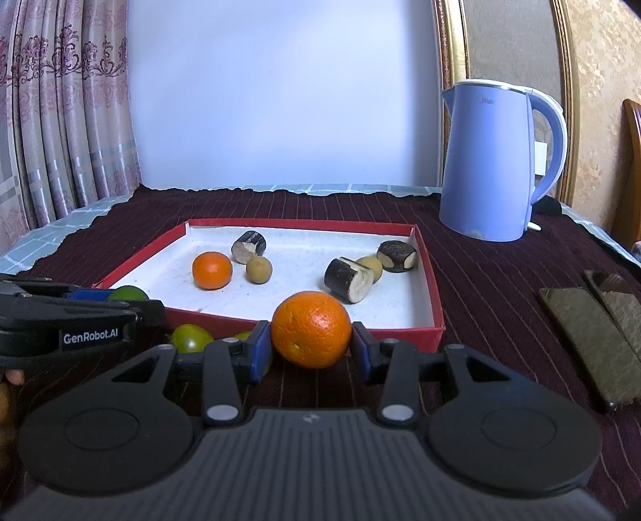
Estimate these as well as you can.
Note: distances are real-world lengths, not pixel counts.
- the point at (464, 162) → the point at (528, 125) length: 122mm
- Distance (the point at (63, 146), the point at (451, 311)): 1240mm
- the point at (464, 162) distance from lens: 379mm
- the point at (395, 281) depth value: 300mm
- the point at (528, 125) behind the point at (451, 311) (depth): 67mm
